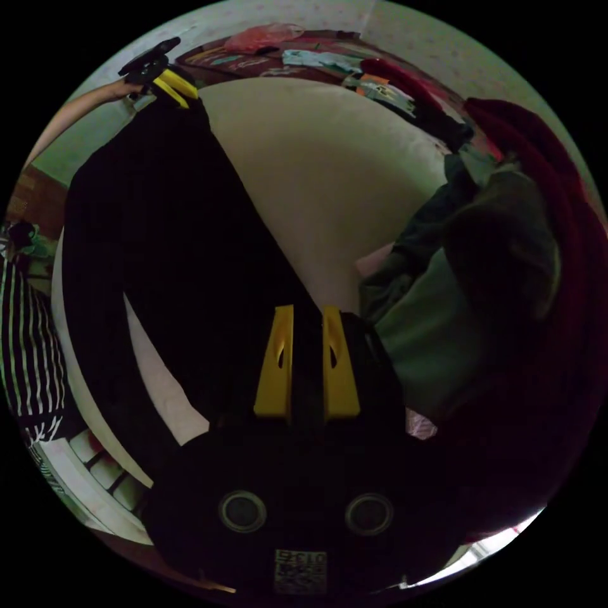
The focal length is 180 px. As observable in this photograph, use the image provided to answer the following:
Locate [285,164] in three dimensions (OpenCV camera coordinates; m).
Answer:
(-0.036, -0.250, 0.245)

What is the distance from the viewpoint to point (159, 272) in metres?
0.225

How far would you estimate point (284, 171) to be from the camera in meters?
0.246

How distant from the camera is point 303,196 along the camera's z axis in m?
0.250

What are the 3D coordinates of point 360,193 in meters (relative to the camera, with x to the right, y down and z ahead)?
(0.093, -0.200, 0.258)

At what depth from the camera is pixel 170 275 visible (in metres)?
0.228

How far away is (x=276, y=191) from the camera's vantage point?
24.6cm

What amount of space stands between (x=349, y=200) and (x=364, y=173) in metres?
0.076

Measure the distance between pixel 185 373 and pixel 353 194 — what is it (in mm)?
407

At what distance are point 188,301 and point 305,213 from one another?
224 millimetres

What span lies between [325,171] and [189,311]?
319mm

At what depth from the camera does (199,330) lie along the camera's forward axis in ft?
0.775

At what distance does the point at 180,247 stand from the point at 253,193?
0.475 feet

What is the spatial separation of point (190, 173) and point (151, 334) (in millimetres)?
291

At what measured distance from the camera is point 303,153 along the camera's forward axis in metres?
0.248

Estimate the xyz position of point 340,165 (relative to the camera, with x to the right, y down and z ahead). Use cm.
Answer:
(6.1, -25.9, 25.4)

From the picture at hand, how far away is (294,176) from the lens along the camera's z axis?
9.74 inches

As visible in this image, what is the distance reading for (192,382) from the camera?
0.775ft
